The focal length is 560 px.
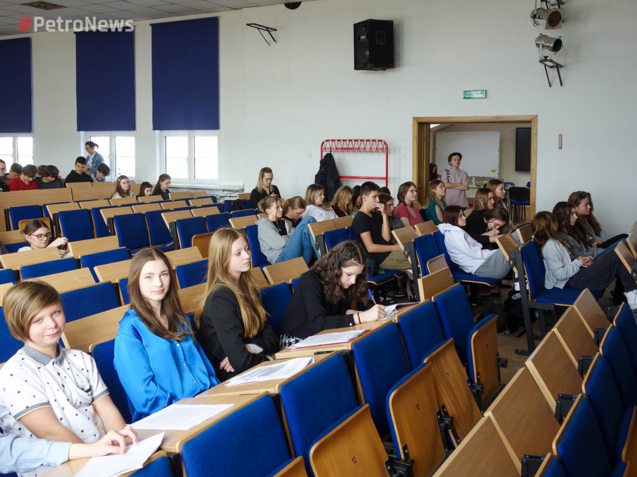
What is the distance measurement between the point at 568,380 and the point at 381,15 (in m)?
7.98

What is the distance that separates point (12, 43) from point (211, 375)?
45.7 feet

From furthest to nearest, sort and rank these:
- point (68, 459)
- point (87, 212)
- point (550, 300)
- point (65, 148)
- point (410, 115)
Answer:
point (65, 148) > point (410, 115) > point (87, 212) > point (550, 300) > point (68, 459)

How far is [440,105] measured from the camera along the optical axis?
891cm

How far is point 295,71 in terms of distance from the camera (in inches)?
402

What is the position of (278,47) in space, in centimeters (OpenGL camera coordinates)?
(-73, 353, -1034)

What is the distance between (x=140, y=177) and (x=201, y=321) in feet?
33.4

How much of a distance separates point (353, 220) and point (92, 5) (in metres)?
8.02

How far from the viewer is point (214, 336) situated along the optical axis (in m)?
2.77

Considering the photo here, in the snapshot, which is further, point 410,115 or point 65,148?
point 65,148

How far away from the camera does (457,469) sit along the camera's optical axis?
1.50 meters

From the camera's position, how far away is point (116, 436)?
153 cm

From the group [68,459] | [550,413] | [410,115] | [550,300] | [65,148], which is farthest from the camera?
[65,148]

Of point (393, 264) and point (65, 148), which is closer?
point (393, 264)

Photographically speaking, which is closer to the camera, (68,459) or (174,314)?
(68,459)

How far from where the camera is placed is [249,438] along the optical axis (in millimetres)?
1719

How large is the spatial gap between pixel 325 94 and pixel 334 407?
27.8 feet

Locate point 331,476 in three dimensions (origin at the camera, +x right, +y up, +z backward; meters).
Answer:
(0.04, -0.78, -1.82)

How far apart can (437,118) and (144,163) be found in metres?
6.60

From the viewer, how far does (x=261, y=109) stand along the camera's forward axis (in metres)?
10.7

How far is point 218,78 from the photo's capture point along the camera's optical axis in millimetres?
11055

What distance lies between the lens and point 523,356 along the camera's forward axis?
4457mm

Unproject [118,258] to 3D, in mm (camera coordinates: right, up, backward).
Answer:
(-1608, -158, -4500)
